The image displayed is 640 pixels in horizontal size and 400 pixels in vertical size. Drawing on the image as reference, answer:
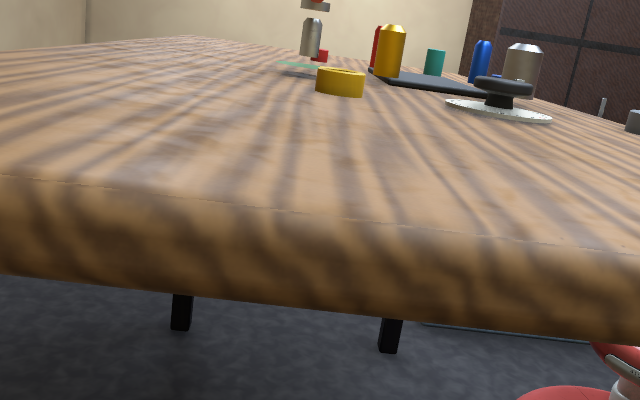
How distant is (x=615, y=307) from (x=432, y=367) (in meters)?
1.493

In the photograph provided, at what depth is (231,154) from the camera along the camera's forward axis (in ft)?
0.867

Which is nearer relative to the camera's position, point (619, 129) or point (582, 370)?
point (619, 129)

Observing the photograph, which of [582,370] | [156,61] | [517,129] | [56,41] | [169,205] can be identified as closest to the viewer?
[169,205]

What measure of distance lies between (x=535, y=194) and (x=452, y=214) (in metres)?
0.075

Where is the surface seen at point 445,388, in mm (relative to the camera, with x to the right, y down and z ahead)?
(325, 488, 1537)

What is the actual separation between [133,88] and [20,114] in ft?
0.470

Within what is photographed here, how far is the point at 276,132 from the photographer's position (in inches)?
13.12

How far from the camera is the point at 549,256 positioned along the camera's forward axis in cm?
20.8

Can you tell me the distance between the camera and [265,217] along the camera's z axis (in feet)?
0.660

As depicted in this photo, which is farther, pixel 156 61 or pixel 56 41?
pixel 56 41

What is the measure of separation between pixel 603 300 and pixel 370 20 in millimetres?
3800

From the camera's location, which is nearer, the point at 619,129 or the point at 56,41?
the point at 619,129

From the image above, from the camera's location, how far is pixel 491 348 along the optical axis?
5.848 feet

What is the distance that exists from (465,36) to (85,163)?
393.3 cm

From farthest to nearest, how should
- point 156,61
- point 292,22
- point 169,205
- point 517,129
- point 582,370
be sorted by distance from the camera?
point 292,22 > point 582,370 > point 156,61 > point 517,129 > point 169,205

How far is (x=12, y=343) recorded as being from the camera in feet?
4.759

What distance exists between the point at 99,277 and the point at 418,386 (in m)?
1.439

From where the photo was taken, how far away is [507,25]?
3222 mm

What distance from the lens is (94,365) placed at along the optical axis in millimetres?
1413

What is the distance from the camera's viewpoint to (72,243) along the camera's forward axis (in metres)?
0.196

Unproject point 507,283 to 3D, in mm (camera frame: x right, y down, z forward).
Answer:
(65, 29, 206)

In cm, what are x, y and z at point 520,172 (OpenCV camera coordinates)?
(10.9, -1.5, 32.4)
